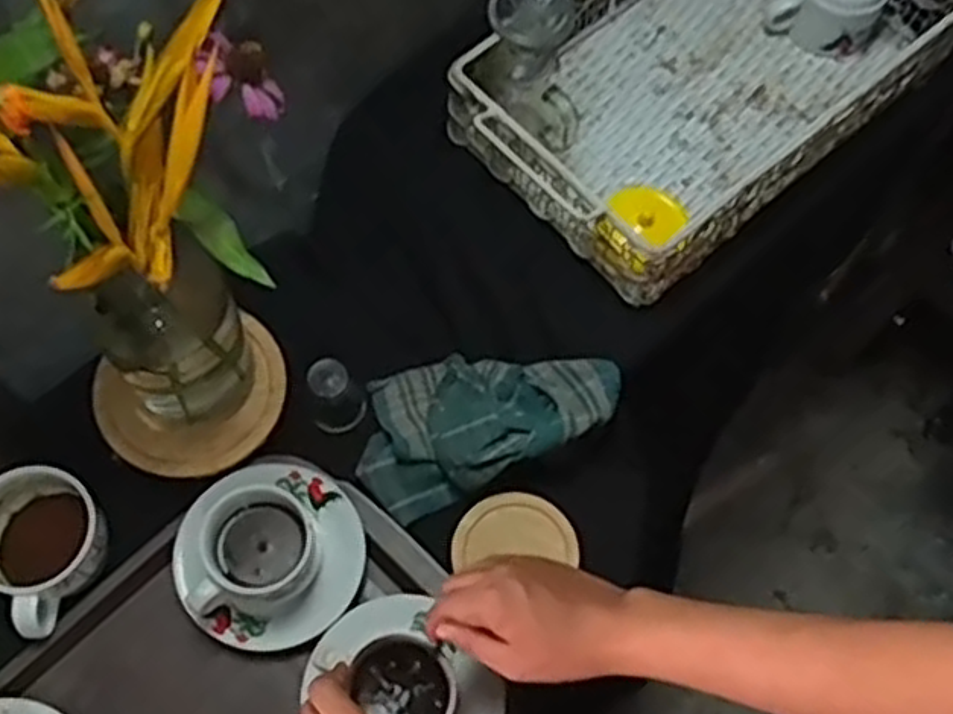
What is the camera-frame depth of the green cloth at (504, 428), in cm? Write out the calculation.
Edges: (356, 476), (620, 370)
Real size across the line of sight ≈ 23.1 cm
Size in pixels = √((620 - 356)² + (476 - 370)²) = 284 px
Focal length ≈ 950 px
Depth = focal length × real size / size in pixels = 950 × 23.1 / 284 = 77.3 cm
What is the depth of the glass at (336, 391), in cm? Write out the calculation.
Edges: (335, 359), (335, 435)
Real size across the line of sight ≈ 6.2 cm
Size in pixels = 435 - 359 = 76 px
Depth = focal length × real size / size in pixels = 950 × 6.2 / 76 = 77.5 cm
